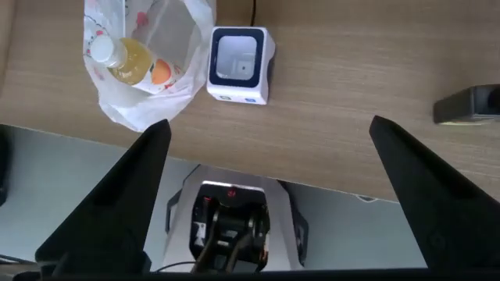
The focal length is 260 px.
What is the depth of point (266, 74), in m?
0.44
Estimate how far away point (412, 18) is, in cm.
39.4
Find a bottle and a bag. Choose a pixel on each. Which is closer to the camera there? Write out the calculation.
Bottle: at (139, 69), depth ≈ 36.8 cm
Bag: at (169, 24), depth ≈ 49.1 cm
Compare the depths: 36.8 < 49.1
Closer: bottle
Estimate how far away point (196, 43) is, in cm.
44.6
